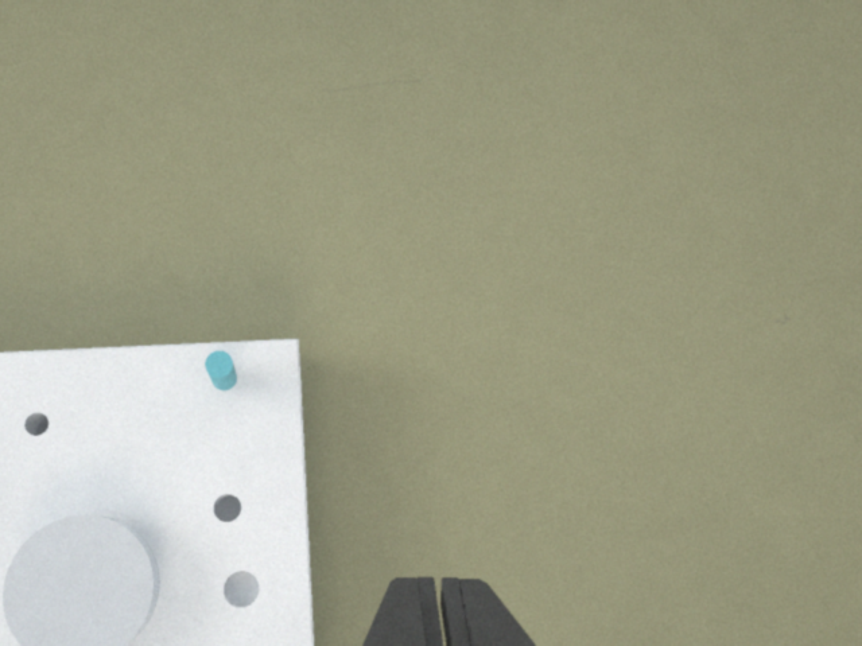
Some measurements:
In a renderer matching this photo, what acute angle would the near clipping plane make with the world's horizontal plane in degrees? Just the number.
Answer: 17
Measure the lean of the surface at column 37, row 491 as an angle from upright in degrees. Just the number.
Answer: 90
